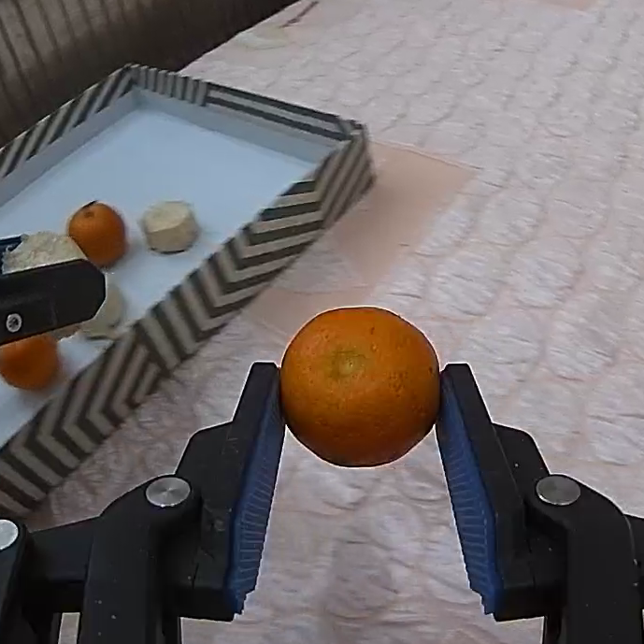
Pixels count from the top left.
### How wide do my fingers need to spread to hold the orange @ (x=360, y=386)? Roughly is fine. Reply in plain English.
The orange @ (x=360, y=386): about 32 millimetres.

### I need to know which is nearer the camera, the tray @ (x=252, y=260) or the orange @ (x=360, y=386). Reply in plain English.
Looks like the orange.

